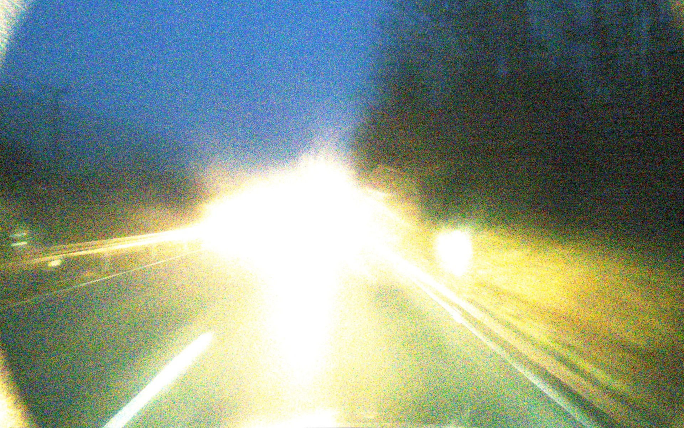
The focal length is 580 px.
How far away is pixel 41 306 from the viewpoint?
9.12m

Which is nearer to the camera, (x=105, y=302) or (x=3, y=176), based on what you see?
(x=105, y=302)

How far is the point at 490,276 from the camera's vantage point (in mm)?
11976

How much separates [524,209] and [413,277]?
5724 mm

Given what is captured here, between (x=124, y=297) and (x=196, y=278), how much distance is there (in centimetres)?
290

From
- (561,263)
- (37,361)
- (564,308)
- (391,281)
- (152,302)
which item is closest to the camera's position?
(37,361)

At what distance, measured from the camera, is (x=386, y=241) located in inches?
1076

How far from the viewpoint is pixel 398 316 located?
853cm

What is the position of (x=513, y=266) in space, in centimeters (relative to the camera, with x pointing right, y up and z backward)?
(329, -106, -1139)

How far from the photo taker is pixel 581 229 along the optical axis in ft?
39.1

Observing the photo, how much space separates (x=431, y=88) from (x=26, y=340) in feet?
78.9

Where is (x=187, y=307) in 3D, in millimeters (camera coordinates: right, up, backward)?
(-2499, -1442, -9012)

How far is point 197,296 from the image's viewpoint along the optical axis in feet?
33.1

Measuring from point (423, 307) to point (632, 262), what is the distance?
317cm

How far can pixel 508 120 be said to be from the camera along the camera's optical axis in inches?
861

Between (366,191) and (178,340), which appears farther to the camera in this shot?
(366,191)

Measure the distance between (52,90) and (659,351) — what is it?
22.9 meters

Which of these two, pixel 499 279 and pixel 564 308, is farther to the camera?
pixel 499 279

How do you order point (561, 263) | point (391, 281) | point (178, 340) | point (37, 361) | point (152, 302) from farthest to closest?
point (391, 281)
point (561, 263)
point (152, 302)
point (178, 340)
point (37, 361)

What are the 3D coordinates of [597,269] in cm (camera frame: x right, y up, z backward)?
(391, -87, -900)

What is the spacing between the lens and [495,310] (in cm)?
861

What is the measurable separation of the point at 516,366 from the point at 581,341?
850mm

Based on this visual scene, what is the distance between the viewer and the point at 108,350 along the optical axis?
629 centimetres
